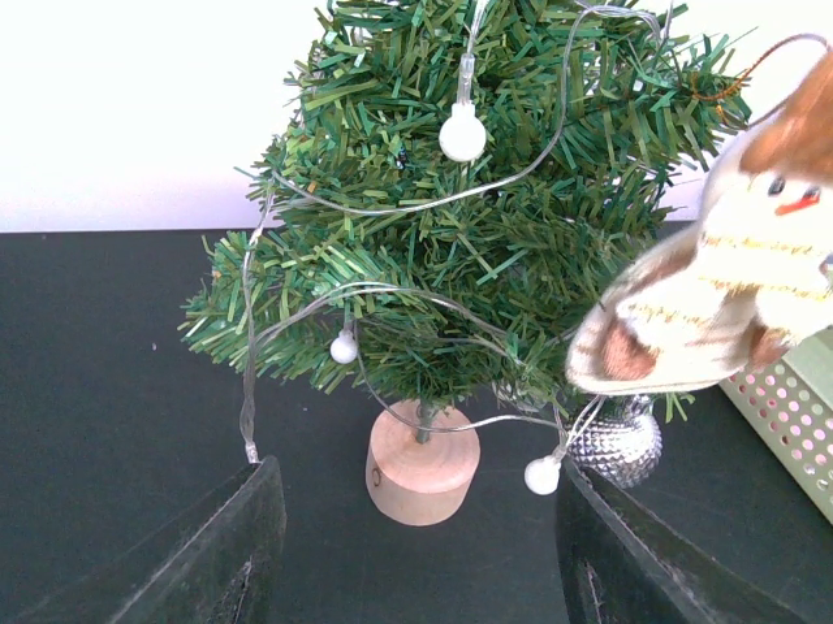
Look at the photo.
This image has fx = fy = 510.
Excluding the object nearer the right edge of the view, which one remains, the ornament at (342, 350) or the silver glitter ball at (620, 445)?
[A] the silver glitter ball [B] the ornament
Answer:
[B]
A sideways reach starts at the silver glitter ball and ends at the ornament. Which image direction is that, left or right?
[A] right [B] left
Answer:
[B]
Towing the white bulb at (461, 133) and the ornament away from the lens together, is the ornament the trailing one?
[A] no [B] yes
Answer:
[A]
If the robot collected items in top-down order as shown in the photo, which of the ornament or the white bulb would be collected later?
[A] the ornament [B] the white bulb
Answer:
[A]
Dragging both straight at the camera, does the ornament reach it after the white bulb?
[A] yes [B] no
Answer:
[A]
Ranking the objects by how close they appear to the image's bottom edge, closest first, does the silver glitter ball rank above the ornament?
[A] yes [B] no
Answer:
[A]
